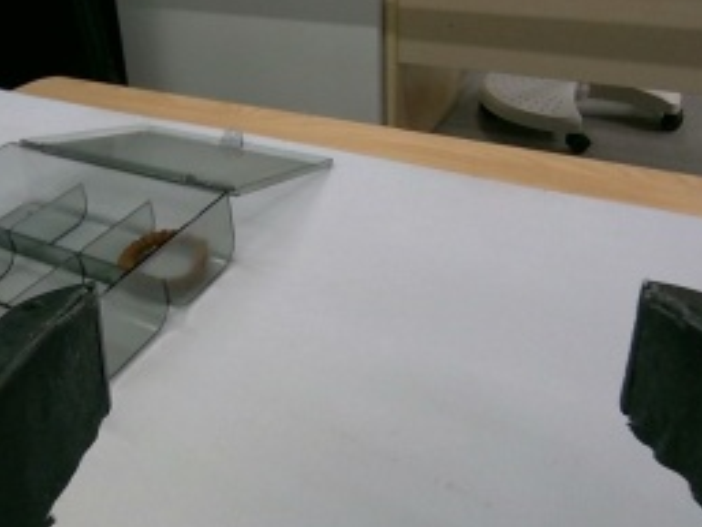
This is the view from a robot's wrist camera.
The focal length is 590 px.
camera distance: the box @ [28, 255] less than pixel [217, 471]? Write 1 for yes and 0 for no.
0

